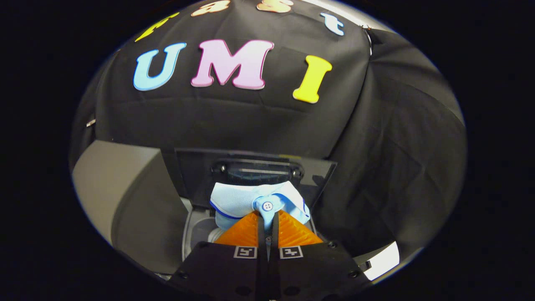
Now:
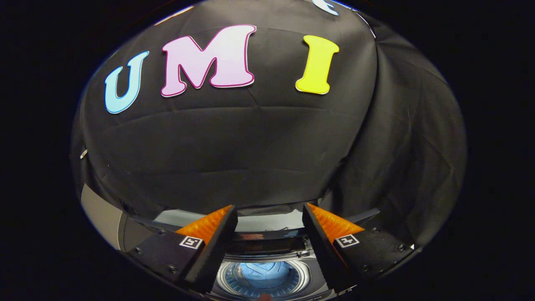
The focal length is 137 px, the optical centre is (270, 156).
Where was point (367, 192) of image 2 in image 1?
[343, 186]
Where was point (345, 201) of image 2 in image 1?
[325, 196]
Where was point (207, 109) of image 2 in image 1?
[225, 102]
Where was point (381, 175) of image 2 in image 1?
[356, 171]
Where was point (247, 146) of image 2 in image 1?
[249, 136]
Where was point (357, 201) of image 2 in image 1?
[335, 194]
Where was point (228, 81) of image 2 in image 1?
[245, 84]
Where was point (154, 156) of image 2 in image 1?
[167, 134]
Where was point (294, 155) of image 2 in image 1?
[284, 148]
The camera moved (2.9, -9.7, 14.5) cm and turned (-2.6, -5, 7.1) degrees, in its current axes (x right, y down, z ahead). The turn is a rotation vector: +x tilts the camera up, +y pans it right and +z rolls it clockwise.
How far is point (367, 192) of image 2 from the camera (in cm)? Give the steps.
Match in image 1: (343, 186)
Lens distortion: too large to triangulate
Depth by eye ≈ 56.8 cm
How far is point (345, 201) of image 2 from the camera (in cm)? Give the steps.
Match in image 1: (325, 196)
Lens distortion: too large to triangulate
Depth by eye ≈ 70.9 cm
